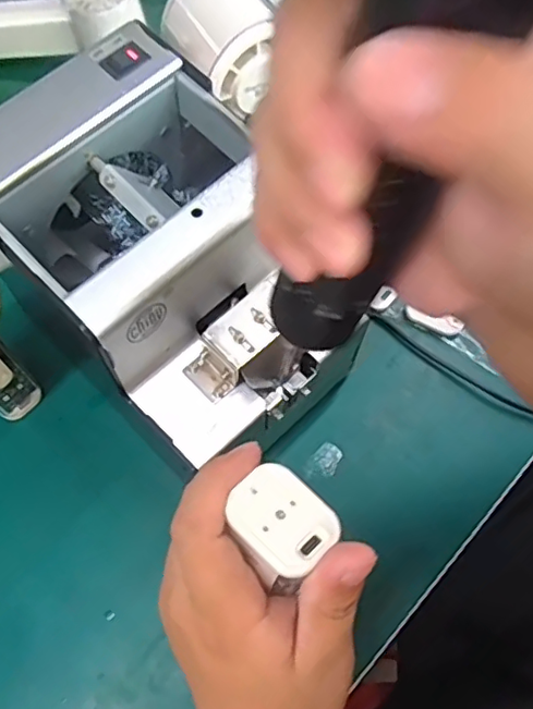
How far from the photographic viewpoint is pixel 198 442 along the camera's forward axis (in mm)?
301

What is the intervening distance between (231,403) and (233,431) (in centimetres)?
1.4

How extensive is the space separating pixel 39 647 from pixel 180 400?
0.17 meters

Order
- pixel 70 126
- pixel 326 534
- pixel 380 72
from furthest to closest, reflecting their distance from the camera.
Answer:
pixel 70 126 > pixel 326 534 > pixel 380 72

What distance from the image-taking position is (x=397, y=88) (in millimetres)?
115

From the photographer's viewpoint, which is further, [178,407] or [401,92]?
[178,407]

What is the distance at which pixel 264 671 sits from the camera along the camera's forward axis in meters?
0.21

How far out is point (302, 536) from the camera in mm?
213

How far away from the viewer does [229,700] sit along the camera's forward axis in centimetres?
22.3

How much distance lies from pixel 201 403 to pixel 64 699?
0.18 metres

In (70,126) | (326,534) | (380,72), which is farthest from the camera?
(70,126)

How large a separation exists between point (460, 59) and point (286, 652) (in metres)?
0.19

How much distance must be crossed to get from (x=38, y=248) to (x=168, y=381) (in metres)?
0.11

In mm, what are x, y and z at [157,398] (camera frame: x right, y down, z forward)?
(-55, 23, 307)

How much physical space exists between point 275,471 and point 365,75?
0.472 feet

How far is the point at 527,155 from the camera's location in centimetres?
12.3

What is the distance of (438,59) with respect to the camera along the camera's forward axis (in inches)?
4.50

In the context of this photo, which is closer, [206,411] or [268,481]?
[268,481]

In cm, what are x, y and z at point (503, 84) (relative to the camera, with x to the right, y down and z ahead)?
(4.2, -4.8, 11.7)

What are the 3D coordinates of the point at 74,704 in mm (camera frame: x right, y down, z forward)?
(-105, 190, 315)

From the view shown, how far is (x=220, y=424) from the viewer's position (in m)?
0.31

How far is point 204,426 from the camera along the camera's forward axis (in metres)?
0.30

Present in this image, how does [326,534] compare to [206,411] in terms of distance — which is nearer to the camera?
[326,534]
